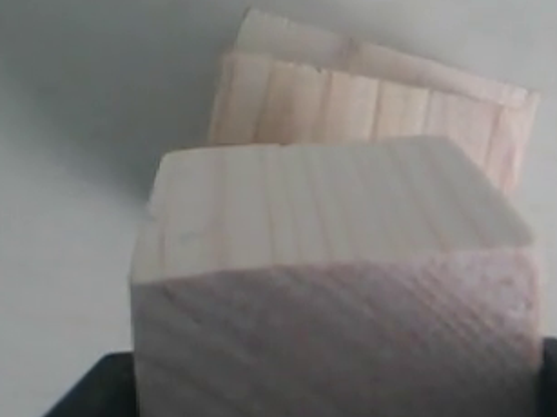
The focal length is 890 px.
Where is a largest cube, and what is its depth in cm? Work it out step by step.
Position in the image: (336, 341)
Edge pixels: (138, 391), (539, 361)
Apparent size = sqrt((539 - 138)^2 + (391 - 361)^2) = 402 px
Real size: about 4.7 cm
Depth = focal length * real size / apparent size = 890 * 4.7 / 402 = 10.4 cm
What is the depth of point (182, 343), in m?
0.103
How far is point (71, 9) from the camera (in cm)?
31.7
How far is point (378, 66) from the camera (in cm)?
23.1
